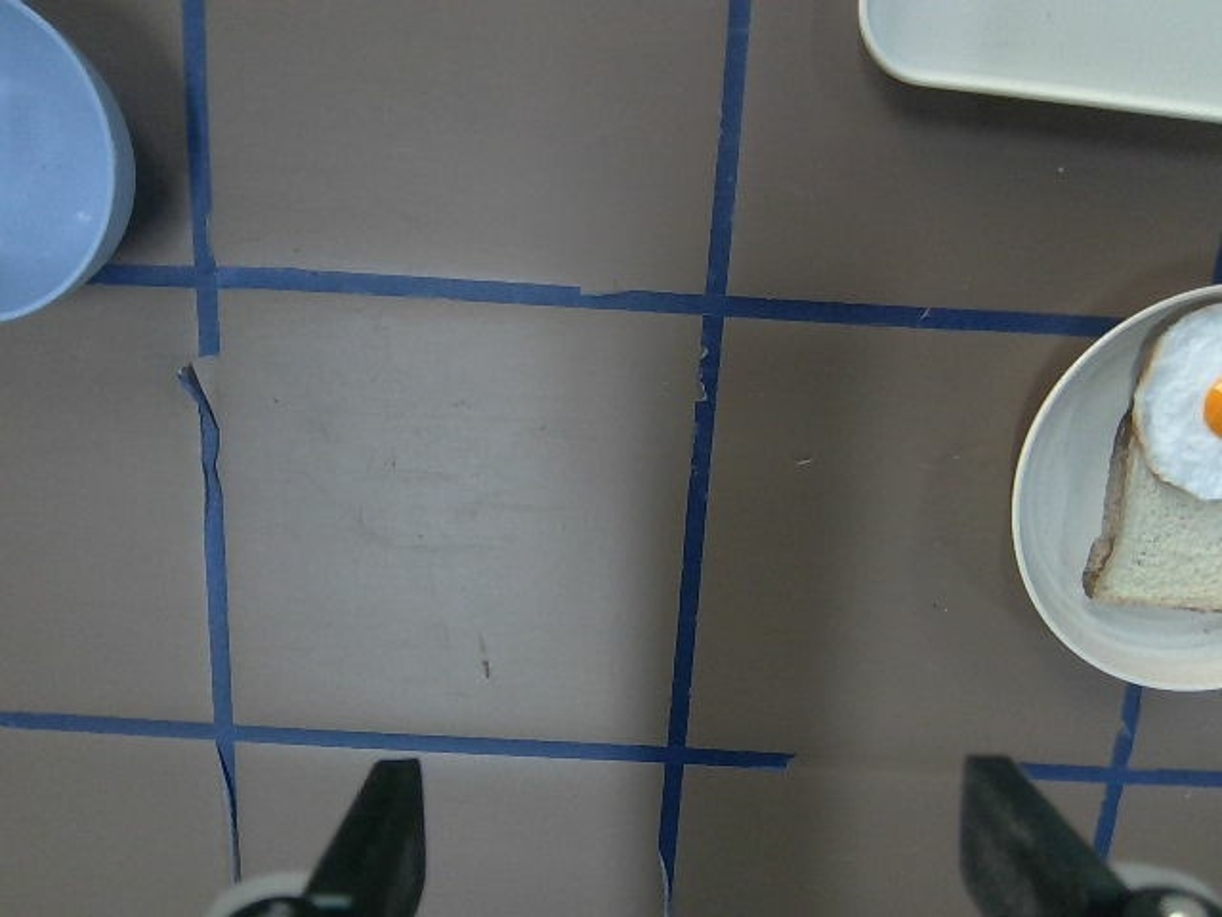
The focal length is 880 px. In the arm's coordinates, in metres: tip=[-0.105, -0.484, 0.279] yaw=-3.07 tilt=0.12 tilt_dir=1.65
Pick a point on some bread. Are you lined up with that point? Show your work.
Bread: pixel (1156, 554)
Spot straight below the gripper: (640, 449)
Offset right in the image ≈ 0.251 m
Offset up in the image ≈ -0.052 m
Image right, in the arm's axes = (cos(yaw), sin(yaw)) = (cos(-3.07), sin(-3.07)) = (-0.997, -0.072)
Image up, in the arm's axes = (-sin(yaw), cos(yaw)) = (0.072, -0.997)
Move = offset right × image right + offset up × image up = 0.251 × (-0.997, -0.072) + (-0.052) × (0.072, -0.997) = (-0.254, 0.034) m
New position = tip + move = (-0.105, -0.484) + (-0.254, 0.034) = (-0.359, -0.450) m
Length of the move = √((-0.254)² + 0.034²) = 0.256 m
Lined up (within 0.02 m)? 0.256 ≥ 0.02, so no
